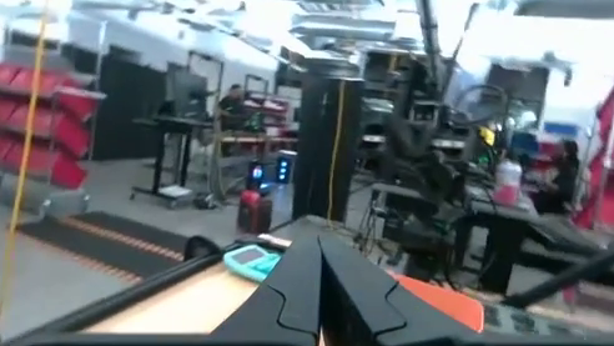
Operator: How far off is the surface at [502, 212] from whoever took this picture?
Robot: 1.14 m
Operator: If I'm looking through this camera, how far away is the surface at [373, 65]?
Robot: 4.72 m
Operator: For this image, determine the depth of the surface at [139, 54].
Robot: 4.56 m
